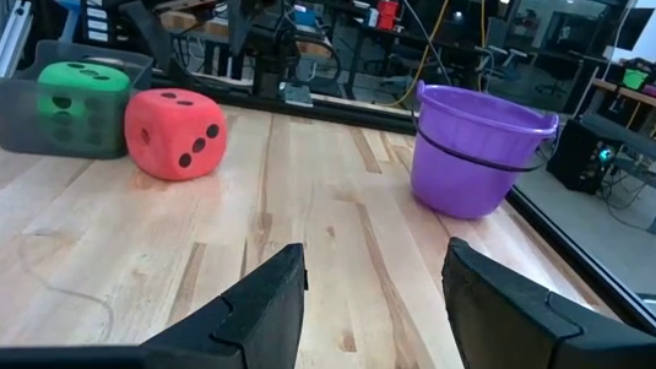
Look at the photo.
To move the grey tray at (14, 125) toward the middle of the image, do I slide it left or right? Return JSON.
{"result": "right"}
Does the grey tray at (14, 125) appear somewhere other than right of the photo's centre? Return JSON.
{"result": "yes"}
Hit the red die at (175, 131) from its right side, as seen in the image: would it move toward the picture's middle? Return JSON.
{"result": "no"}
